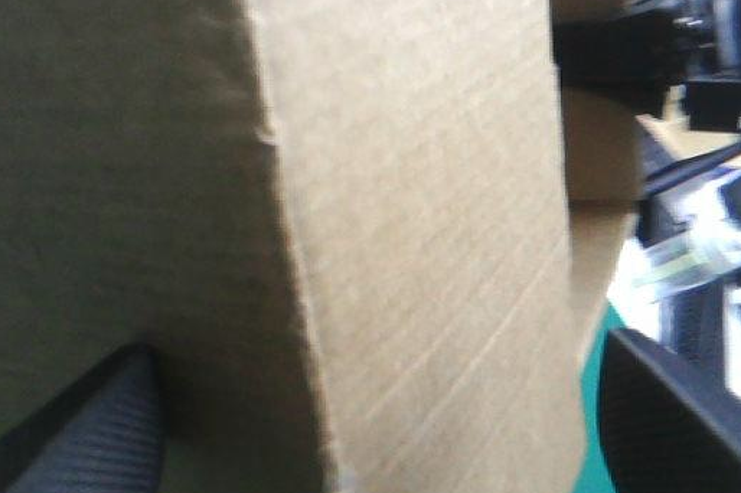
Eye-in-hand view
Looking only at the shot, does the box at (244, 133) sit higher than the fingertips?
yes
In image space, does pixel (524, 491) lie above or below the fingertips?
below
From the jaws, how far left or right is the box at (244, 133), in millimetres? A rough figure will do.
left 19
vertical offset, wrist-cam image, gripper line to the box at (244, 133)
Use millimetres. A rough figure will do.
up 46
